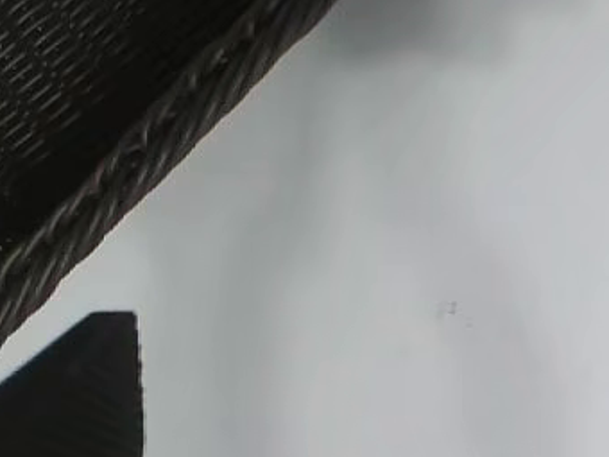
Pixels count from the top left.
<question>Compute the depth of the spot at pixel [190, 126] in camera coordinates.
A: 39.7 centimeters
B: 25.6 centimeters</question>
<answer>B: 25.6 centimeters</answer>
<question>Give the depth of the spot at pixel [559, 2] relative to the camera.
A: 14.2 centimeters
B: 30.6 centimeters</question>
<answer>B: 30.6 centimeters</answer>
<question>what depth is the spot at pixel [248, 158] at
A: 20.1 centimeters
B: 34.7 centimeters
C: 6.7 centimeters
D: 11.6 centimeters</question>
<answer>B: 34.7 centimeters</answer>
